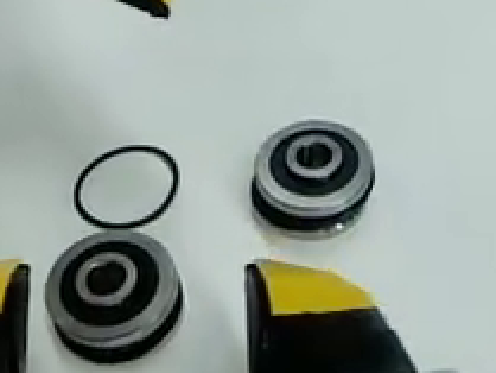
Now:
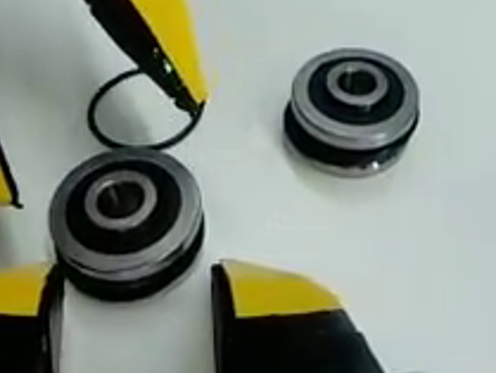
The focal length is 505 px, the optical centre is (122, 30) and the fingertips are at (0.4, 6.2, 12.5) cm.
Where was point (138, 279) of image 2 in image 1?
[127, 345]
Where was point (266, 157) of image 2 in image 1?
[237, 226]
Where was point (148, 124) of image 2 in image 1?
[128, 200]
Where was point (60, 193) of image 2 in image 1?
[54, 272]
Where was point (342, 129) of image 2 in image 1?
[303, 201]
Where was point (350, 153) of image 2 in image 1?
[312, 220]
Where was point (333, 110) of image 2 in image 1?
[293, 184]
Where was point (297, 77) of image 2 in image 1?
[260, 153]
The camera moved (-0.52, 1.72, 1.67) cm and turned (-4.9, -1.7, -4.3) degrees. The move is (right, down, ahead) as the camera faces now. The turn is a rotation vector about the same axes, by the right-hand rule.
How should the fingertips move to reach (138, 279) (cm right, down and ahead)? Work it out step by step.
Same point in image 1: (127, 345)
Lens distortion: too large to triangulate
Depth: about 11.4 cm
Right of the camera: about 0.4 cm
Down from the camera: about 6.1 cm
Offset = (right, down, depth) - fingertips = (0.4, 6.1, 11.4) - (0.4, 6.2, 12.5) = (0.0, -0.1, -1.1) cm
Between the fingers? yes
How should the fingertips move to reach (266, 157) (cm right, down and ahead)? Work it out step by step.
Same point in image 1: (237, 226)
Lens distortion: large, but it has little effect on this depth
Without the rotation = (237, 226) rotated by (4.9, 1.7, 4.3) degrees = (236, 187)
Disparity in x = 236 - 266 = -30 px
Pixels from centre = 236 - 122 = 114 px
Depth = (focal length * move right - pixels from centre * move ahead) / disparity = (505 * (-0.52) - 114 * 1.67) / (-30) = (-262.6 - 190.38) / (-30) = -452.98 / (-30) = 15.1 cm
Right of the camera: about 4.5 cm
Down from the camera: about 4.0 cm
Offset = (right, down, depth) - fingertips = (4.5, 4.0, 15.1) - (0.4, 6.2, 12.5) = (4.1, -2.2, 2.6) cm
Between the fingers? no
